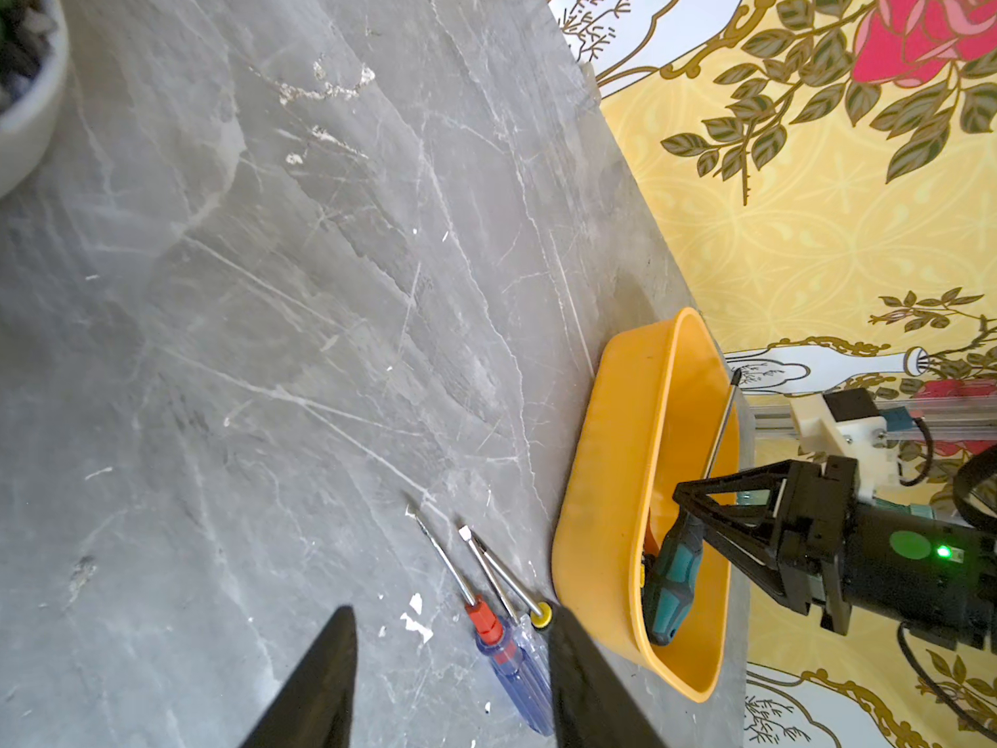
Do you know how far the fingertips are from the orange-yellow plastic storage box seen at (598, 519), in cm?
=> 20.6 cm
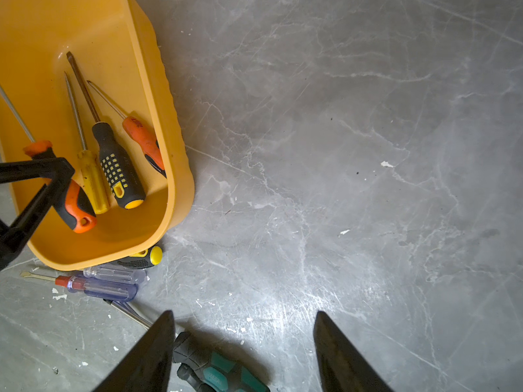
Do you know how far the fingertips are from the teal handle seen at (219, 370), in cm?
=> 16.4 cm
